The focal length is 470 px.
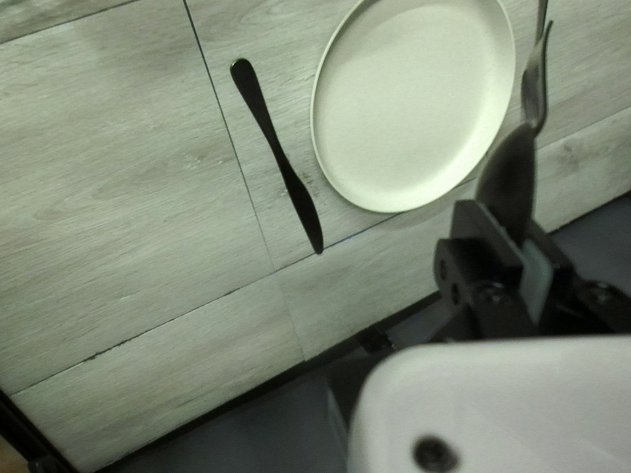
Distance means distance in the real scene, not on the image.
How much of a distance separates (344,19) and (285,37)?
0.06 metres

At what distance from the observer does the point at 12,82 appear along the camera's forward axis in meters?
0.36

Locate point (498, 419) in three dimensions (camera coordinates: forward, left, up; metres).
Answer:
(0.073, -0.028, -0.028)

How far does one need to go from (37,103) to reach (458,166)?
0.44 m

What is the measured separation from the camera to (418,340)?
2.396 feet

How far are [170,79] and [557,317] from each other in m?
0.38

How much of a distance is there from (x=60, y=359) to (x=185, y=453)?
0.749ft

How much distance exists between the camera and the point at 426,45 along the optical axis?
1.641 ft

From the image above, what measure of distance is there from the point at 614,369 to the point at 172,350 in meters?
0.52

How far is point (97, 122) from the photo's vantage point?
397 mm

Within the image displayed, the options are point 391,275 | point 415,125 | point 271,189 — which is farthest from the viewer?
point 391,275

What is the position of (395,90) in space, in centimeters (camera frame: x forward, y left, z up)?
(50.7, -8.5, 15.5)

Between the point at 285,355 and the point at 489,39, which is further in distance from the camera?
the point at 285,355

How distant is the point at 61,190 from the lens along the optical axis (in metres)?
0.41

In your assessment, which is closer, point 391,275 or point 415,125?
point 415,125

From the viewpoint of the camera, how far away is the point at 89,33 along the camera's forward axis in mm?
366

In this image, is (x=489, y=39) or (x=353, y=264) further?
(x=353, y=264)

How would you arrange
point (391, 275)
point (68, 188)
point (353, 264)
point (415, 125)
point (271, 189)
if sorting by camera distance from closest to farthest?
point (68, 188)
point (271, 189)
point (415, 125)
point (353, 264)
point (391, 275)

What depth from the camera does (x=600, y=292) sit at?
122 millimetres

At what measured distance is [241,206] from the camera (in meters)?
0.49

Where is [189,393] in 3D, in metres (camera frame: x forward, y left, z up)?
(0.577, 0.154, -0.192)

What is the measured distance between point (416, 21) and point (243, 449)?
0.55 meters

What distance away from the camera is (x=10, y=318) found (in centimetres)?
43.9
